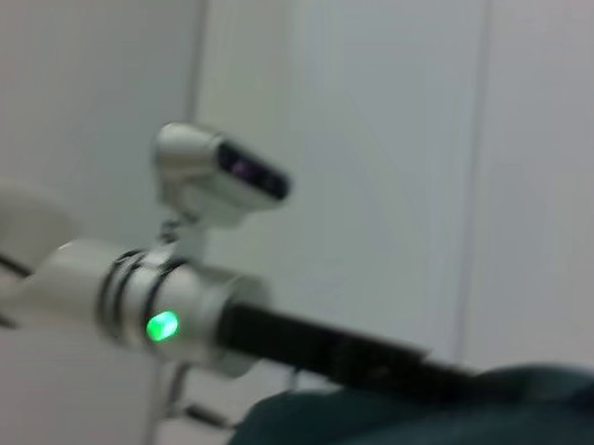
1. Which sits further from the lens, the surface at x=483, y=109 or the surface at x=22, y=68?
The surface at x=22, y=68.
2. Which sits further from the lens, the surface at x=335, y=264 or the surface at x=204, y=72?
The surface at x=204, y=72.
3. The surface at x=169, y=99 is how far from the camera? Measure in cm.
111.0cm.
